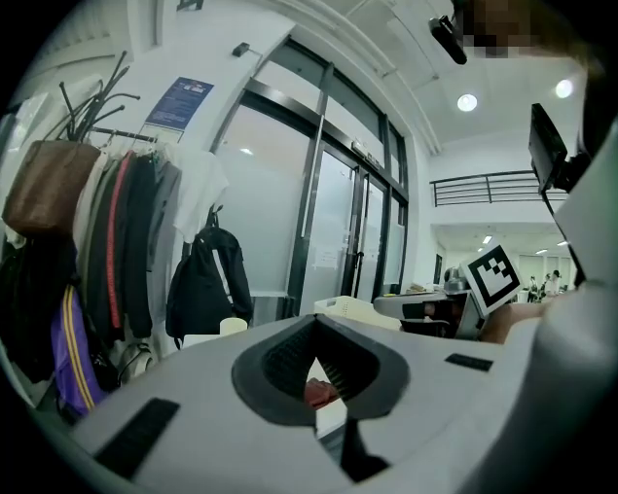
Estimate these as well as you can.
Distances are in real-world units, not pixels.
Q1. Pixel 189,158 from pixel 313,134, distance?
A1. Approx. 1.41 metres

Q2. Pixel 313,134: more than 1 metre from the lens or not? (Y/N)
A2. Y

Q3. Depth-wise, which is further back, pixel 181,202 or pixel 329,144?
A3. Pixel 329,144

